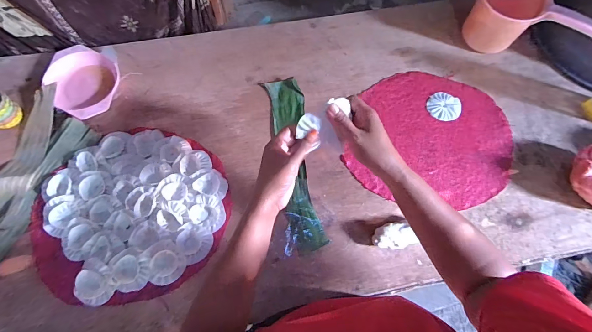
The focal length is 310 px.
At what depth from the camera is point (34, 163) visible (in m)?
0.605

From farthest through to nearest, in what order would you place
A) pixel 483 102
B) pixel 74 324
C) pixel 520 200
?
pixel 483 102, pixel 520 200, pixel 74 324

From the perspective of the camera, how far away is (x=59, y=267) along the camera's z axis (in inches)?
21.39

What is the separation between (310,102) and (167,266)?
430 mm

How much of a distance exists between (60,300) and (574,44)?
45.52 inches

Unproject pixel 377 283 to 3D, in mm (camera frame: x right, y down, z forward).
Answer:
(144, 210, 557)

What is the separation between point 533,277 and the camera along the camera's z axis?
349 millimetres

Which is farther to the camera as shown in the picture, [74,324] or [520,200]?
[520,200]

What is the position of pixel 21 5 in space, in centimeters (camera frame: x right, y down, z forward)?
(-54.7, -32.0, 62.3)

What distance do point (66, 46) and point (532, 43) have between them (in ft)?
3.638

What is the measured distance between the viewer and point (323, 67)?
72.2 cm

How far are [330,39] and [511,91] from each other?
0.432 m

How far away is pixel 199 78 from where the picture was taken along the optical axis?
716 mm

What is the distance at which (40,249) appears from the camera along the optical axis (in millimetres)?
549

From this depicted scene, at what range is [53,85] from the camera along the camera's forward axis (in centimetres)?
63.8

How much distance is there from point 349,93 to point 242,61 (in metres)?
0.262

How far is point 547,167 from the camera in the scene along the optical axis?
0.646 m

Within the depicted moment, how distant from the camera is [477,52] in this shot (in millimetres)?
739

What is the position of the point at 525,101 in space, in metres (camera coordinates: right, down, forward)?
(0.516, -0.144, 0.702)

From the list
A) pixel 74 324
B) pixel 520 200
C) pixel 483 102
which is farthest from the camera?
pixel 483 102

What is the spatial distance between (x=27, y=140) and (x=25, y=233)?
0.193m

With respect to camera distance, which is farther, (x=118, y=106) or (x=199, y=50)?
(x=199, y=50)

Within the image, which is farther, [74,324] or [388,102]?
[388,102]
